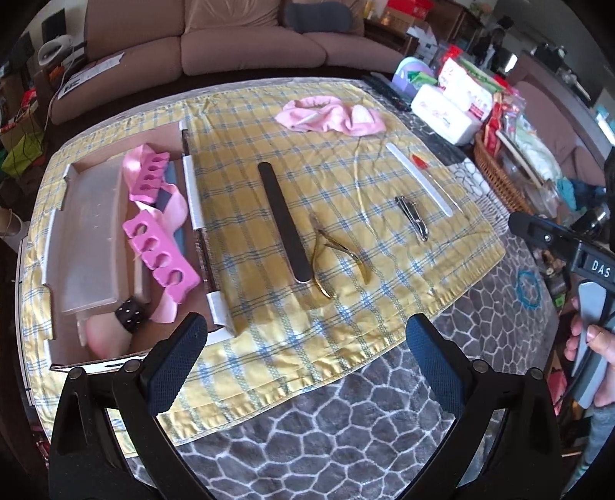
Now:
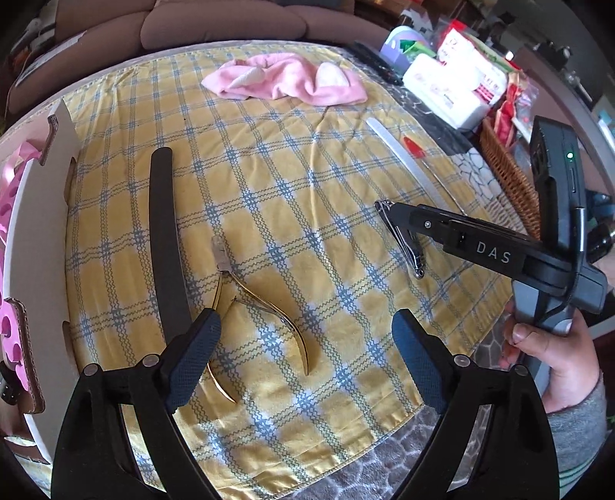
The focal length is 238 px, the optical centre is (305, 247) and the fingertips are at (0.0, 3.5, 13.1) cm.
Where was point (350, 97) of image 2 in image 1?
[375, 130]
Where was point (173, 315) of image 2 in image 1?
[294, 252]
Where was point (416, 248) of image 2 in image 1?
[422, 224]
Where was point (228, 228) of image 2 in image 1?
[316, 210]
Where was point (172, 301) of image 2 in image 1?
[292, 245]
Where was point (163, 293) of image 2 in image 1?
[287, 241]
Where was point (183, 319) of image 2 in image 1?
[301, 255]
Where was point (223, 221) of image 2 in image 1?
[313, 206]
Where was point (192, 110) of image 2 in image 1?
[273, 138]
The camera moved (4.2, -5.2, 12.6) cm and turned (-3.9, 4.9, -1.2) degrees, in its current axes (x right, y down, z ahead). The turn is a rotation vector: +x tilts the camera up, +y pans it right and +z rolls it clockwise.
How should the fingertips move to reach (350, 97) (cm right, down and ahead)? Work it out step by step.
Same point in image 1: (375, 130)
Lens distortion: too large to triangulate
Estimated depth: about 23.6 cm
Right of the camera: about 5.3 cm
Down from the camera: about -17.7 cm
From the fingertips = (right, down, depth) - fingertips = (5.3, -17.7, 23.6) - (0.0, 3.5, 13.1) = (5.3, -21.2, 10.5) cm
Between the fingers? no
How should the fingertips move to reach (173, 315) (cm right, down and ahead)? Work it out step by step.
Same point in image 1: (294, 252)
Lens distortion: too large to triangulate
Estimated depth: about 11.4 cm
Right of the camera: about -7.4 cm
Down from the camera: about 3.8 cm
From the fingertips = (right, down, depth) - fingertips = (-7.4, 3.8, 11.4) - (0.0, 3.5, 13.1) = (-7.4, 0.3, -1.7) cm
Between the fingers? no
